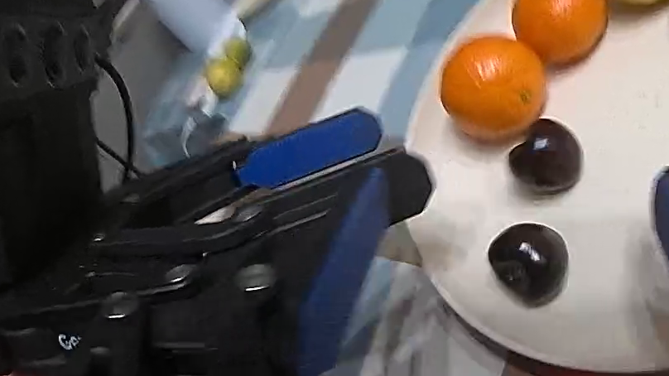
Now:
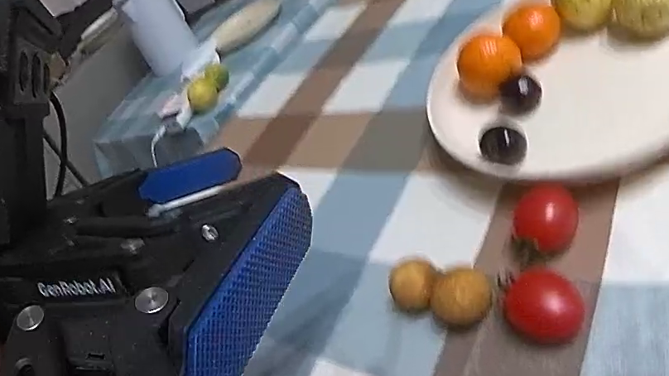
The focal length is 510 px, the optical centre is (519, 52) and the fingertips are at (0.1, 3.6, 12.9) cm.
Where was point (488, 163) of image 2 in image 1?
[508, 298]
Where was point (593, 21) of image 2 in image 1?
out of view
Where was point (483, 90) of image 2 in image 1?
[487, 130]
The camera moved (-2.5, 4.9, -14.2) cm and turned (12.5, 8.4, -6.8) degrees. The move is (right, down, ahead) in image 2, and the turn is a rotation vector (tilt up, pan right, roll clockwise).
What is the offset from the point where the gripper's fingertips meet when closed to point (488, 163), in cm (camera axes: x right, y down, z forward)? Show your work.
In image 1: (508, 298)
Lens distortion: significant, but it mostly cancels in the depth
With the camera's turn undone = (508, 298) rotated by (-12.5, -8.4, 6.8) degrees = (383, 452)
Shift in y = 452 - 163 = 289 px
Pixels from centre = 452 - 52 = 400 px
Depth = (focal length * move down - pixels from centre * move ahead) / shift = (510 * 4.9 - 400 * (-14.2)) / 289 = (2499 - (-5680)) / 289 = 8179 / 289 = 28.3 cm
Right of the camera = (x - centre x) * depth / focal length = (488 - 519) * 28.3 / 510 = -1.7 cm
Down from the camera = (y - centre y) * depth / focal length = (163 - 52) * 28.3 / 510 = 6.2 cm
From the fingertips = (right, down, depth) - fingertips = (-1.7, 6.2, 28.3) - (0.1, 3.6, 12.9) = (-1.8, 2.6, 15.4) cm
Between the fingers? no
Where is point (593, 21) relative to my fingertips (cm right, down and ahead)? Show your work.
In image 1: out of view, so can't triangulate
Estimated depth ≈ 35.5 cm
Right of the camera = (x - centre x) * depth / focal length = (593 - 519) * 35.5 / 510 = 5.2 cm
Down from the camera = (y - centre y) * depth / focal length = (21 - 52) * 35.5 / 510 = -2.2 cm
From the fingertips = (right, down, depth) - fingertips = (5.2, -2.2, 35.5) - (0.1, 3.6, 12.9) = (5.1, -5.8, 22.6) cm
Between the fingers? no
